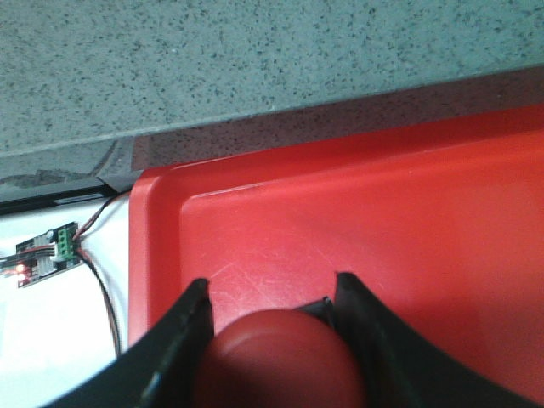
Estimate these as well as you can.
The spot at column 297, row 201 lies at roughly 11.3 inches from the camera.
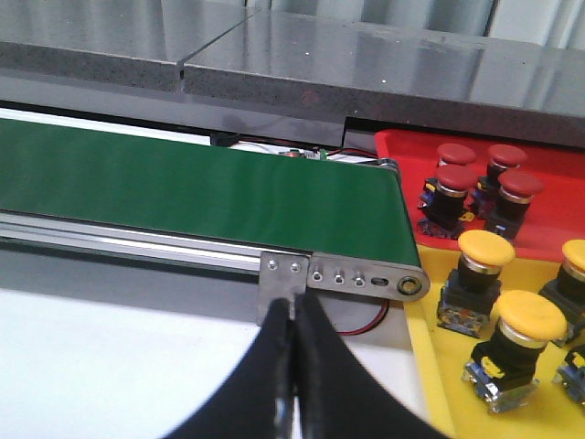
The spot at column 388, row 295 lies at roughly 12.1 inches from the camera.
